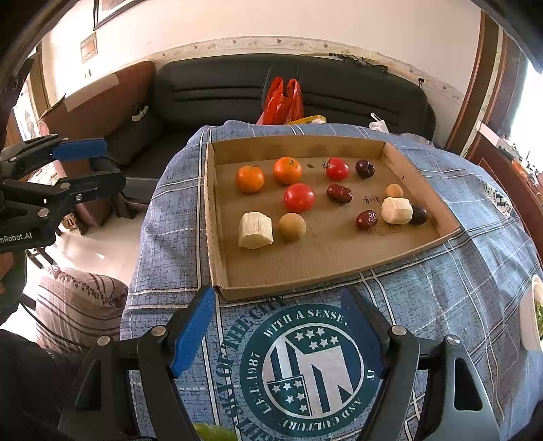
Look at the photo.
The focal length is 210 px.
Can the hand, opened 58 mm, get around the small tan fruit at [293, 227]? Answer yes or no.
Yes
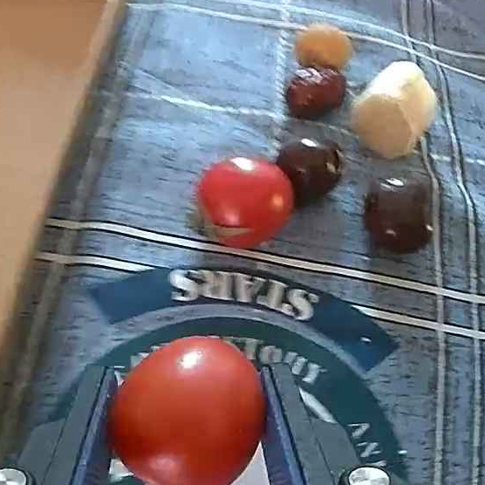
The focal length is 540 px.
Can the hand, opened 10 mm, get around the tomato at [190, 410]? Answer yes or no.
No
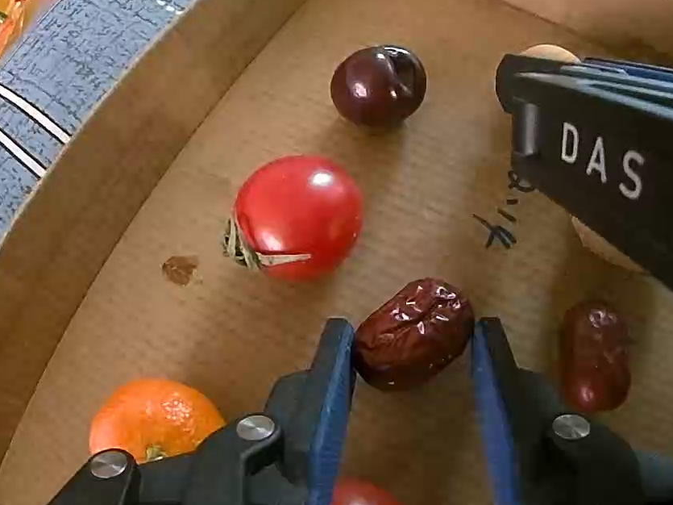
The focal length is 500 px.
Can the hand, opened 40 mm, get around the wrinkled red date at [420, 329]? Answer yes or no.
Yes
